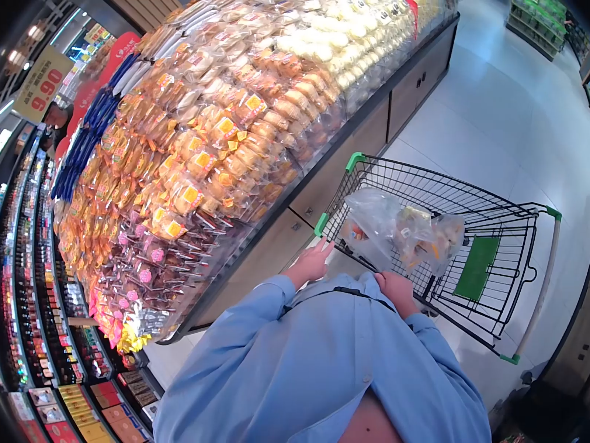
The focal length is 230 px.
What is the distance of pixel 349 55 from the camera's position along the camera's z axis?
0.616 meters

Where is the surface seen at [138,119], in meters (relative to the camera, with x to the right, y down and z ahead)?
(-0.469, -0.311, 0.512)

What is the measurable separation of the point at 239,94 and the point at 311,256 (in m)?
0.533

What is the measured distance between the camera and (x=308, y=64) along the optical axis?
2.067 ft

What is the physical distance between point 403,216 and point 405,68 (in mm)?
837

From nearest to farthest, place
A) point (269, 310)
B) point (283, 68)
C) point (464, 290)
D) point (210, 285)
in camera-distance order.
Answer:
1. point (269, 310)
2. point (283, 68)
3. point (464, 290)
4. point (210, 285)

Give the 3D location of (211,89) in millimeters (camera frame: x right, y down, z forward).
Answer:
(-274, -433, 617)

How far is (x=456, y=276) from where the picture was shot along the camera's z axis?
782 millimetres

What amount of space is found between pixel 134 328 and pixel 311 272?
0.738 meters

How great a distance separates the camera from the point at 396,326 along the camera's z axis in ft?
1.075

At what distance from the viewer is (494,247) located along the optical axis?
2.016 feet

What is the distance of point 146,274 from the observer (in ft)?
1.904

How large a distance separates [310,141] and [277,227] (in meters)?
0.400

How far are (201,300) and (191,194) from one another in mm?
597

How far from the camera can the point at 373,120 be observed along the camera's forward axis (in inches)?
41.97

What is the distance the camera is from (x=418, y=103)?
1.407 metres

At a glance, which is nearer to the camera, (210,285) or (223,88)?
(223,88)

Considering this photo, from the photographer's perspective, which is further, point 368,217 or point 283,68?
point 368,217

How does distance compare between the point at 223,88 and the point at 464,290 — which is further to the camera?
the point at 464,290

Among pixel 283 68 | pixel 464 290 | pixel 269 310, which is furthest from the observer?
pixel 464 290

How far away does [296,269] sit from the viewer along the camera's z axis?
61.0 centimetres

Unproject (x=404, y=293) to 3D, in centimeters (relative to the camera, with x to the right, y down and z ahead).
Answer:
(31.7, 20.8, 58.1)

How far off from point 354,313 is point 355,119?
86.2 cm
